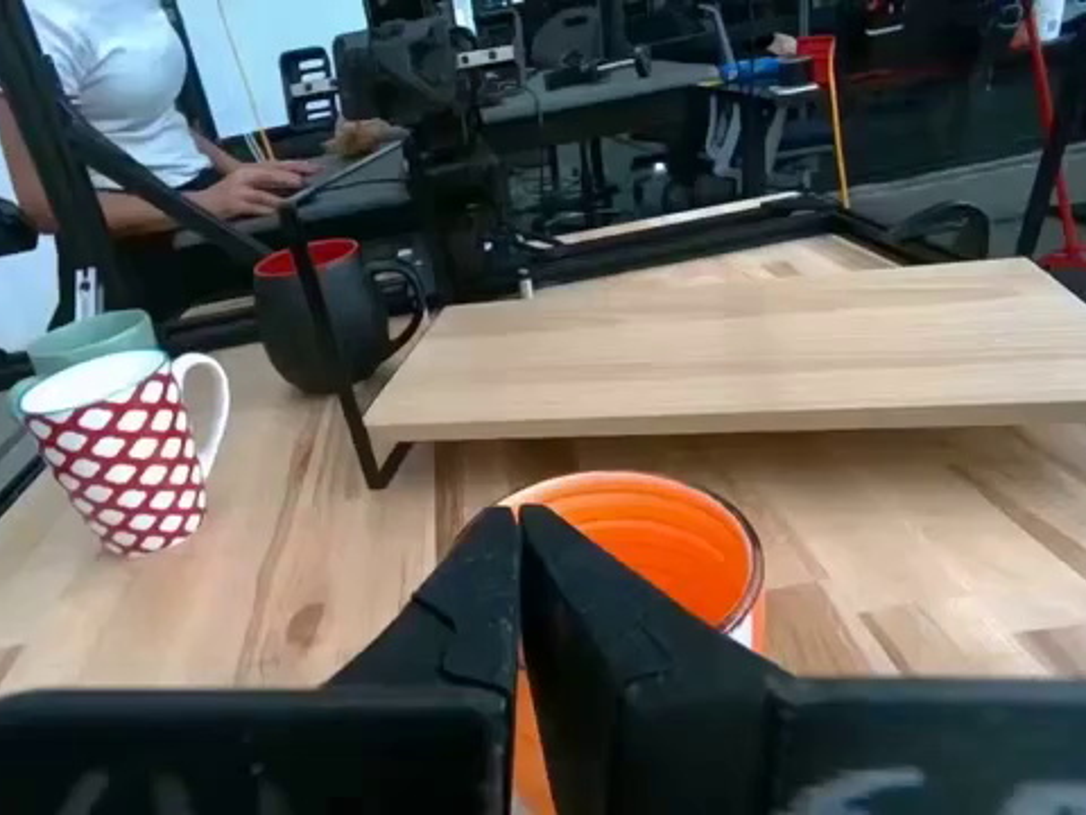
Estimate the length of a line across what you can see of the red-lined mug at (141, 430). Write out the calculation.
Actual size: about 11.5 cm
Opposite edges: (102, 359), (196, 527)
Size in pixels = sqrt((196 - 102)^2 + (527 - 359)^2) = 193 px
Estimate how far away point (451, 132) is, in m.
0.650
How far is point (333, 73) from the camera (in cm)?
55.3
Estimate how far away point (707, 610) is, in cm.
21.9
